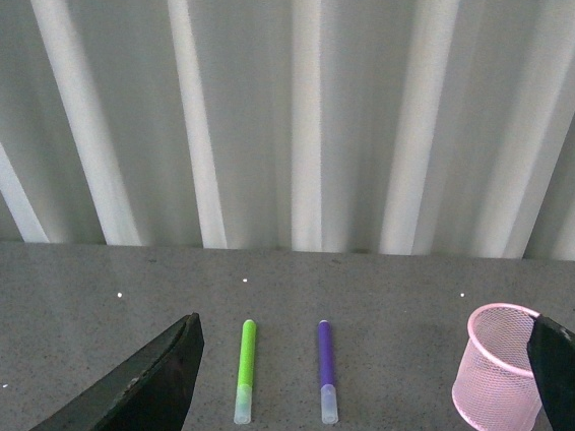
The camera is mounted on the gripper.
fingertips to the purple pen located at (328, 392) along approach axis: 20.3 cm
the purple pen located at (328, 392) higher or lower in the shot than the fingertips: lower
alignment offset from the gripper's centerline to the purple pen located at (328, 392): 0.5 cm to the left, 26.3 cm down
